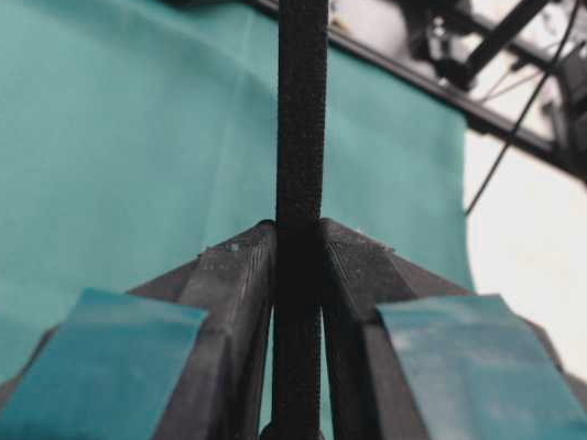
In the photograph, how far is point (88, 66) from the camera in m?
0.507

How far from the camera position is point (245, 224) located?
49.9 centimetres

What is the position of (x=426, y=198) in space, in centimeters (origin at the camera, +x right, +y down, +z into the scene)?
(12.0, -1.9, 63.7)

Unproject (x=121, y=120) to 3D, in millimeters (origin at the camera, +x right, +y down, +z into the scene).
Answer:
(-122, -71, 496)

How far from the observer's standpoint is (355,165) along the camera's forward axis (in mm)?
605

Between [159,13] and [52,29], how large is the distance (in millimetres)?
96

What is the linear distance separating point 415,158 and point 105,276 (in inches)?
13.69

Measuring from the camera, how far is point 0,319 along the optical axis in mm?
370

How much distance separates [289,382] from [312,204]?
0.040 metres

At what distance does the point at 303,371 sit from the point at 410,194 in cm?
48.3

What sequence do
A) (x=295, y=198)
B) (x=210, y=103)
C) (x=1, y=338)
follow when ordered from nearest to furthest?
(x=295, y=198), (x=1, y=338), (x=210, y=103)

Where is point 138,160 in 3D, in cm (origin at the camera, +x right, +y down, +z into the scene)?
(-10.7, -4.2, 48.3)

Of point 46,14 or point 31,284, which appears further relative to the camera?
point 46,14

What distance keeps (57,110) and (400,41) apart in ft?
1.373

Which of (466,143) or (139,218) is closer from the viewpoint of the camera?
(139,218)

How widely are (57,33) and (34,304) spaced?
22.2cm

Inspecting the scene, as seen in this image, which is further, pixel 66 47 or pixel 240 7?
pixel 240 7

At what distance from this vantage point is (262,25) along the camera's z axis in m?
0.645

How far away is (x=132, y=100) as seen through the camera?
51.1cm

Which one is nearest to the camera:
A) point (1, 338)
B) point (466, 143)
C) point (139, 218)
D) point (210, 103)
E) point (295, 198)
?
point (295, 198)

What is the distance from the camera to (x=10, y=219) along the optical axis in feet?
1.334

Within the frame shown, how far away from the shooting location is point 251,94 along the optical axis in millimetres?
582

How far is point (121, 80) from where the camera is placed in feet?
1.693
